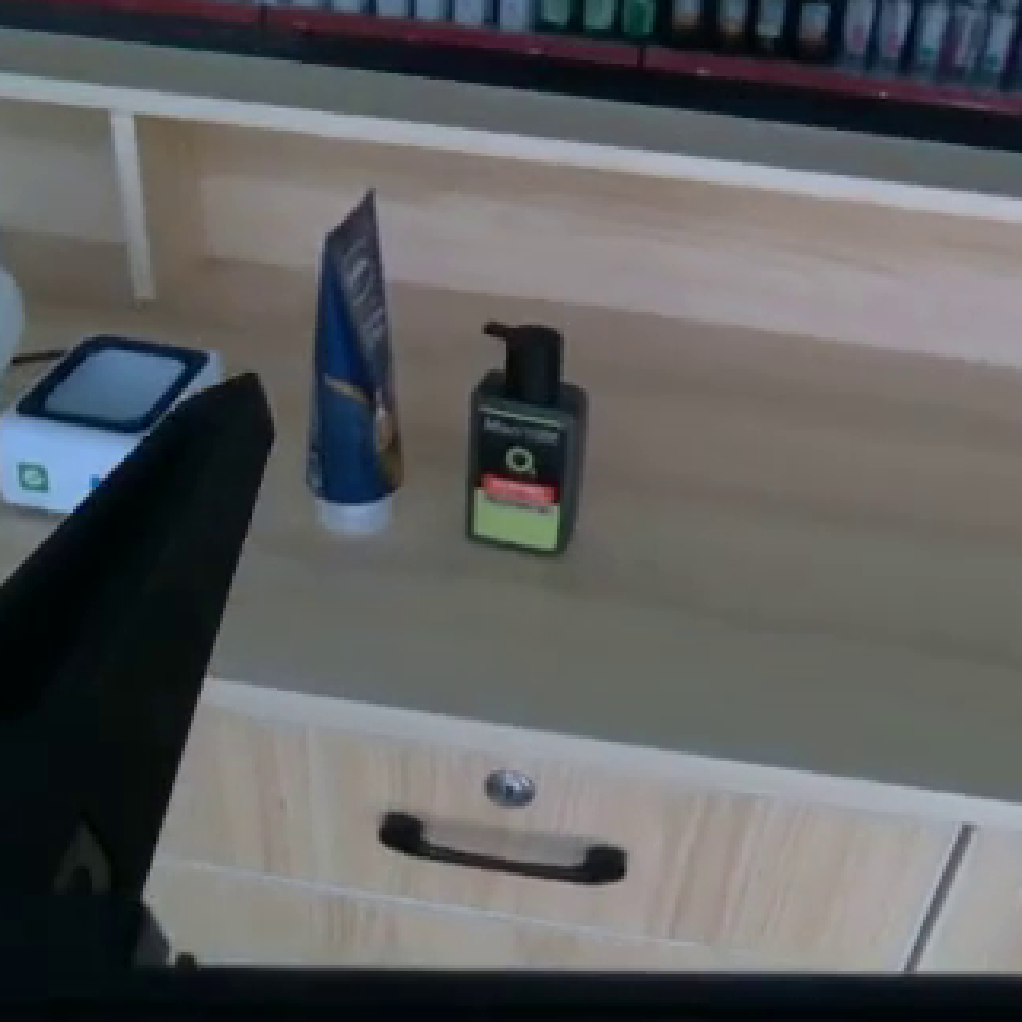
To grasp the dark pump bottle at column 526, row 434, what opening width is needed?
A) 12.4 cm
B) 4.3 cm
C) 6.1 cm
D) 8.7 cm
C
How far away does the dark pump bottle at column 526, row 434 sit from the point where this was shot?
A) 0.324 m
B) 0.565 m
B
